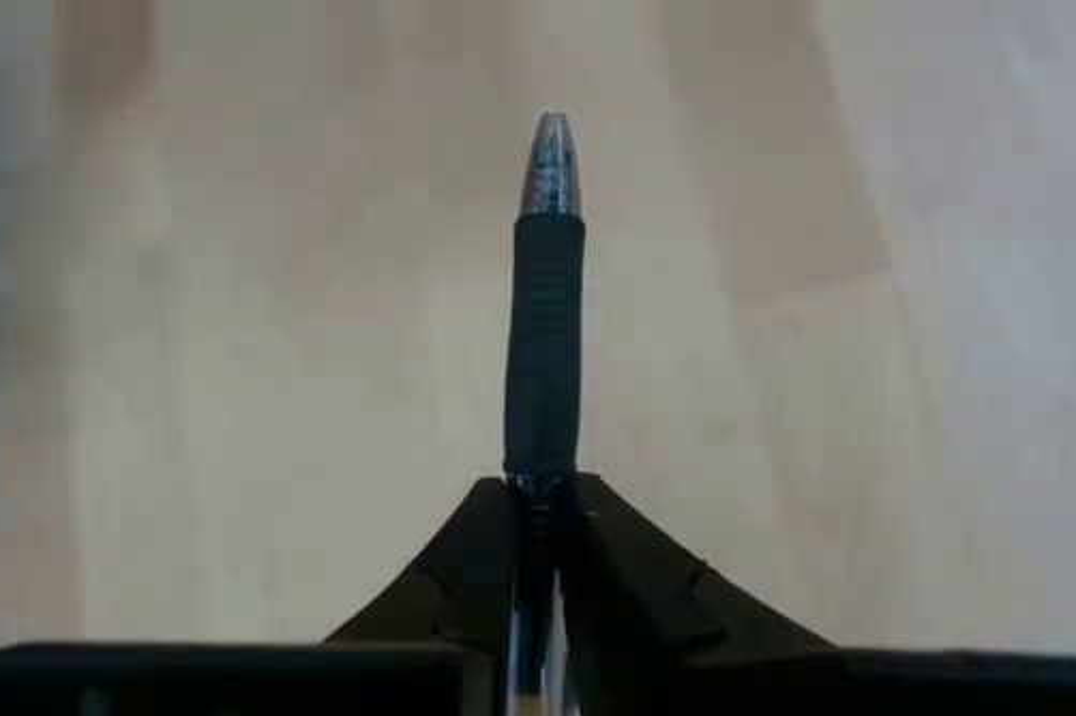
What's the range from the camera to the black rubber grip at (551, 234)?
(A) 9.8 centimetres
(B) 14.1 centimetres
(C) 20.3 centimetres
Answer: A
